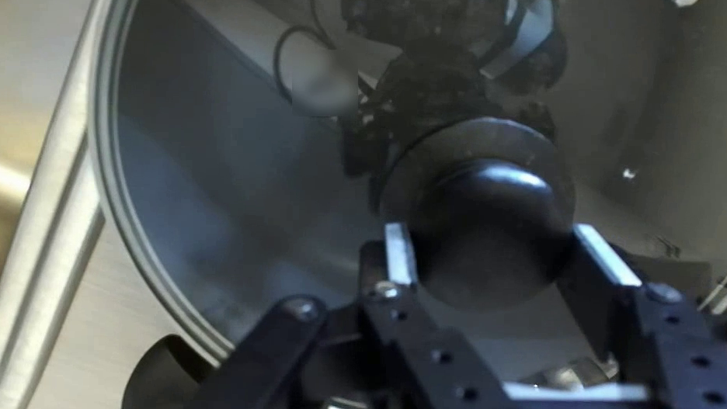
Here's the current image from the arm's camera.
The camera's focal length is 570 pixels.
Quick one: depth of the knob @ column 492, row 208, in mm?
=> The camera is 152 mm from the knob @ column 492, row 208.
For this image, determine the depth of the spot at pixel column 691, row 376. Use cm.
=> It's roughly 9 cm from the lens.
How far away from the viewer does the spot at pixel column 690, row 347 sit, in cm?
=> That's 10 cm.
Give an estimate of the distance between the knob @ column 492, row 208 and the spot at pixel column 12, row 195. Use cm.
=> About 52 cm.
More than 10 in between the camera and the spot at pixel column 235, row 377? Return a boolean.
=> false
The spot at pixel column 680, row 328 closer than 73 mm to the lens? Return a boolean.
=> false
